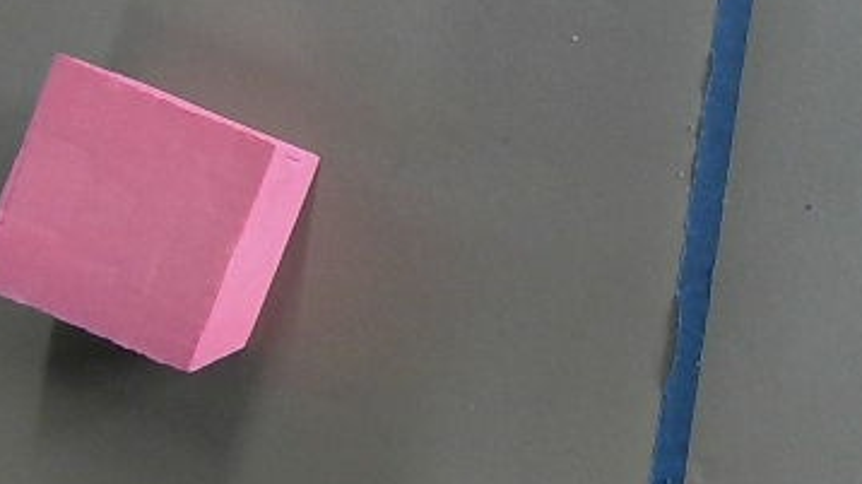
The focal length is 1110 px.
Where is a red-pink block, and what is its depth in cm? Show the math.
Position in the image: (145, 217)
Endpoints: (98, 334), (189, 103)
Apparent span = sqrt((189 - 98)^2 + (334 - 103)^2) = 248 px
Actual span ≈ 6.1 cm
Depth = focal length * actual span / apparent span = 1110 * 6.1 / 248 = 27.3 cm
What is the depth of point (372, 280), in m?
0.334
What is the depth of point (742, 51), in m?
0.328
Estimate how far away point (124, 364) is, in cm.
33.7
